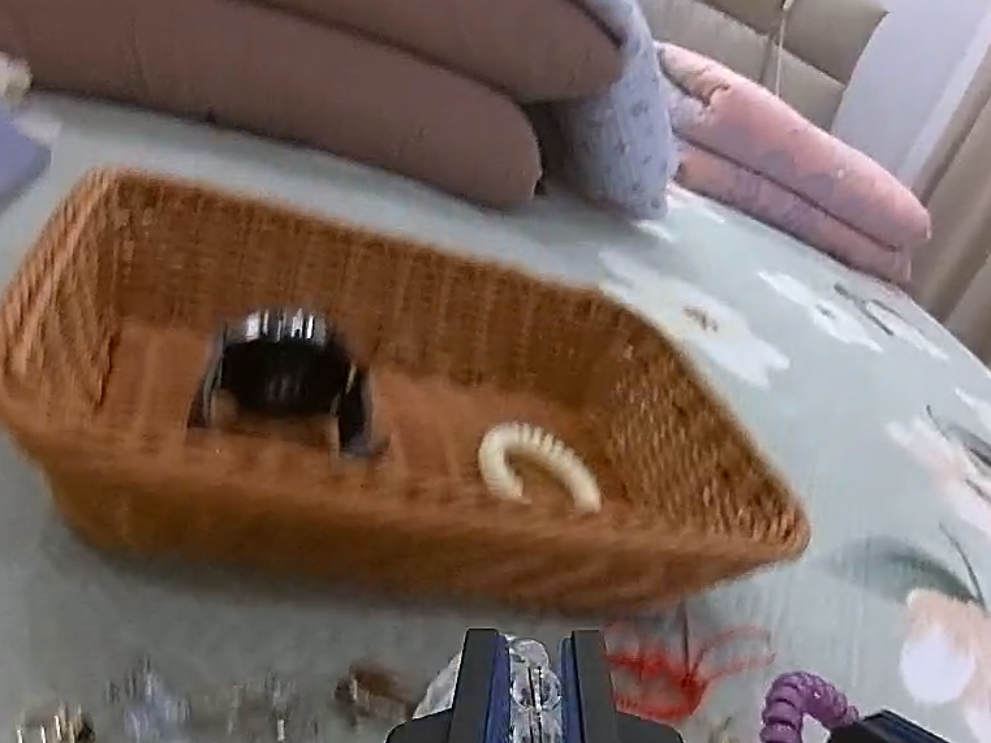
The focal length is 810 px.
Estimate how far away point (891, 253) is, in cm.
153.2
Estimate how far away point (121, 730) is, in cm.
18.1
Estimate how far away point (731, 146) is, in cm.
131.6
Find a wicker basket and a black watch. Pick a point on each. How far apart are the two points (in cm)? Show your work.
Wicker basket: pixel (98, 337), depth ≈ 27.4 cm
Black watch: pixel (279, 361), depth ≈ 25.8 cm
Offset across the image ≈ 8.4 cm
Depth offset = 27.4 - 25.8 = 1.6 cm
Total distance = √(offset across the image² + depth offset²) = √(8.4² + 1.6²) = 8.6 cm
